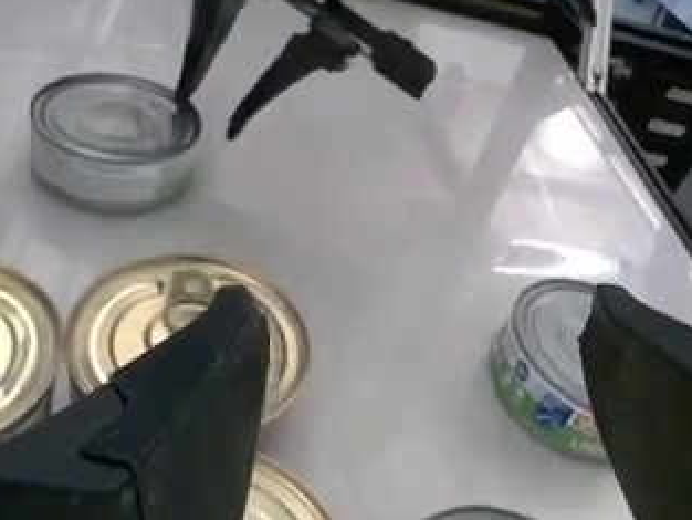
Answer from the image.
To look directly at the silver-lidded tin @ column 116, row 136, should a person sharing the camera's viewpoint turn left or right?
Left
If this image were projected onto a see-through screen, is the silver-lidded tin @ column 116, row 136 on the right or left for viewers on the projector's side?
Left
